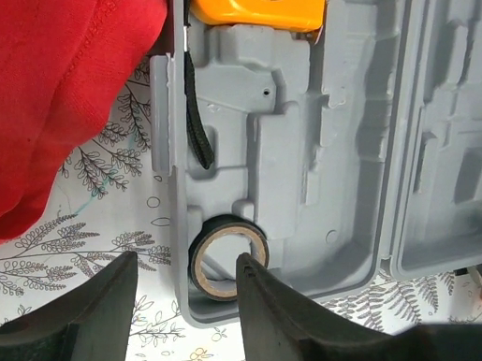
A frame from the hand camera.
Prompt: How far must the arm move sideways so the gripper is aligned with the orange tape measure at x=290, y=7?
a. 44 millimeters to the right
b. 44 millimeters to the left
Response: a

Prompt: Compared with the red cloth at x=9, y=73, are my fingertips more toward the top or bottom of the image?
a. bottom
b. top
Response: a

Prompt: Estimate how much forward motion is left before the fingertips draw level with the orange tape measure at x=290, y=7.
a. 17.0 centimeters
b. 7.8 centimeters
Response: b

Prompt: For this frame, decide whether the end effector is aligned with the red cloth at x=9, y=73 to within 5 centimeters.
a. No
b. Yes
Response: a

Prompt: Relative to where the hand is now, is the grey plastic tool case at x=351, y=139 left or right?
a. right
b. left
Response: a

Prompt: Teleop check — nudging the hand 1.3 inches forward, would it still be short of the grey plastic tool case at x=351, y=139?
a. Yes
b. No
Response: a

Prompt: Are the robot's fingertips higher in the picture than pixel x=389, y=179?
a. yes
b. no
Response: b

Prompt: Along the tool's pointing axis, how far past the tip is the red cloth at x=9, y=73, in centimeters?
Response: 2.0 centimeters

